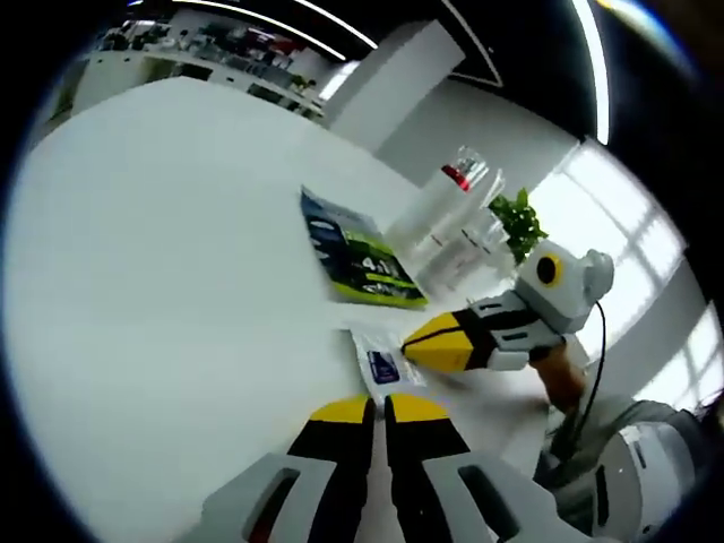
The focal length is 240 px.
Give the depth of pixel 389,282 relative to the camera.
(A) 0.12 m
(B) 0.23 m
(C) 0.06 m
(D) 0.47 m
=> B
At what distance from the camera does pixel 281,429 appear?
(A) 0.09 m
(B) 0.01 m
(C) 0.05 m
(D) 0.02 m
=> A
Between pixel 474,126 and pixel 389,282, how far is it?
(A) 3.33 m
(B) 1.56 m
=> A
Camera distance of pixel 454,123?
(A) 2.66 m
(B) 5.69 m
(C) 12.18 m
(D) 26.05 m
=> A
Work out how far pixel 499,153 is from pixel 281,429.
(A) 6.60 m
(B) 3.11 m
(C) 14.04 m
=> B
